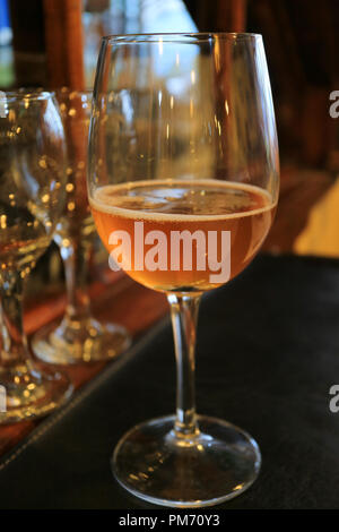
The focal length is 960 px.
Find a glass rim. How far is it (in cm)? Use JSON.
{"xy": [180, 35], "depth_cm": 40.1}
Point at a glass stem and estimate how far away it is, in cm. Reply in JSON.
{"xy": [184, 361], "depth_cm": 46.0}
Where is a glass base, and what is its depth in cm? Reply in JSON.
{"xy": [187, 463], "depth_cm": 45.3}
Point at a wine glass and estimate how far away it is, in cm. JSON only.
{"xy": [183, 223], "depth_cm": 40.5}
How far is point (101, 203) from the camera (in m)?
0.425
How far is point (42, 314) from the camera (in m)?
0.604
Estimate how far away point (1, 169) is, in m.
0.457
